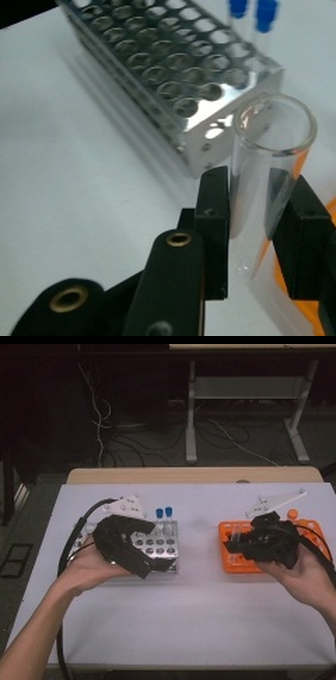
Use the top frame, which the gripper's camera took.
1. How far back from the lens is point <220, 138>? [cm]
From the viewpoint of this photo, point <220, 138> is 25.6 centimetres away.
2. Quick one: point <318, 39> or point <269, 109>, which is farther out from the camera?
As for point <269, 109> and point <318, 39>, the farther away is point <318, 39>.
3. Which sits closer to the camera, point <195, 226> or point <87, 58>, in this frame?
Looking at point <195, 226> and point <87, 58>, the camera sits closer to point <195, 226>.
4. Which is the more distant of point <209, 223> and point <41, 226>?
Depth comparison of point <209, 223> and point <41, 226>: the farther is point <41, 226>.
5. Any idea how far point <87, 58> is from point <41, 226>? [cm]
As the crow flies, point <87, 58> to point <41, 226> is 21.4 centimetres.
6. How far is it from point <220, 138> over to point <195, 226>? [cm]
Going straight from point <220, 138> to point <195, 226> covers 19.0 centimetres.
